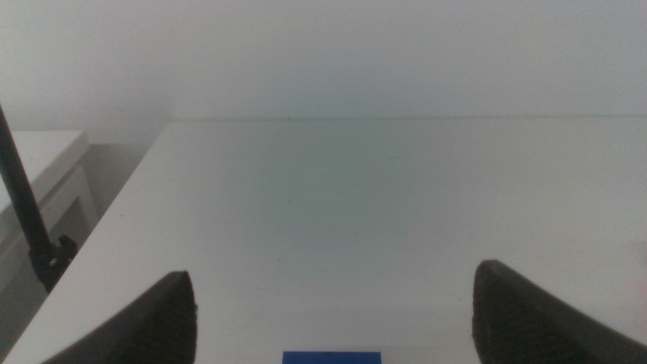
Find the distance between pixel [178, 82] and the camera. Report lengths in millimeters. 615 millimeters
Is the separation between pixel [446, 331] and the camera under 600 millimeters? yes
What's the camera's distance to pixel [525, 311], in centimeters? 9.2 centimeters
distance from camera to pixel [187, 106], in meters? 0.632 meters
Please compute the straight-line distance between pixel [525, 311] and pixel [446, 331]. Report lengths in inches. 9.4 inches
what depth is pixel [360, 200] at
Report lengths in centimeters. 46.0 centimeters
